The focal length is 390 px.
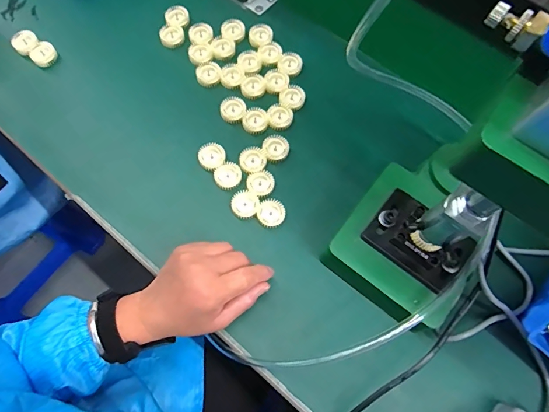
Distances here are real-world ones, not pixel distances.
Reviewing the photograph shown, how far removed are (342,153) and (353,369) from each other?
243mm

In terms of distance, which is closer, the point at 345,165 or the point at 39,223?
the point at 345,165

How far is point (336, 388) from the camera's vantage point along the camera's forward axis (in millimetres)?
389

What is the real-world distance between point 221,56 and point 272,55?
6.8 cm

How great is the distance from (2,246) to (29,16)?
47.0 cm

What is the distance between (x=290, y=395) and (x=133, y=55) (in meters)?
0.452

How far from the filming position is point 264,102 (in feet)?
1.630

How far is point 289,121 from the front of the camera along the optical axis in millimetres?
485

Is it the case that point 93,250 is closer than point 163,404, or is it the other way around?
point 163,404

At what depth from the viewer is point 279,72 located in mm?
504

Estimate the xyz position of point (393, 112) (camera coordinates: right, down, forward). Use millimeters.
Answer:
(154, -122, 525)

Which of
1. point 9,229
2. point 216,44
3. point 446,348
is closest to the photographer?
point 446,348

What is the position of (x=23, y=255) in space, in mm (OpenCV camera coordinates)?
(-806, 158, 1189)

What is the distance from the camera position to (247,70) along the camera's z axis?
1.653 feet

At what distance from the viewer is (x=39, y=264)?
3.201 ft

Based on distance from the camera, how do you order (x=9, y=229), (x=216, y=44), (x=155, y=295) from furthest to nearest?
(x=9, y=229), (x=216, y=44), (x=155, y=295)

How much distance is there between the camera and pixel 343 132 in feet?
1.634

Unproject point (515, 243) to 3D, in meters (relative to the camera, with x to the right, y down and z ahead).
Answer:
(0.264, 0.041, 0.456)

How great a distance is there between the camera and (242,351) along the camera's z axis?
0.395 m

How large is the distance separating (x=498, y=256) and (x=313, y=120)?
26.0 centimetres

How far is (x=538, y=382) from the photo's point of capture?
1.350 feet

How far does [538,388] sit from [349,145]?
316mm

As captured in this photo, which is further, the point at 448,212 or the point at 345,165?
the point at 345,165
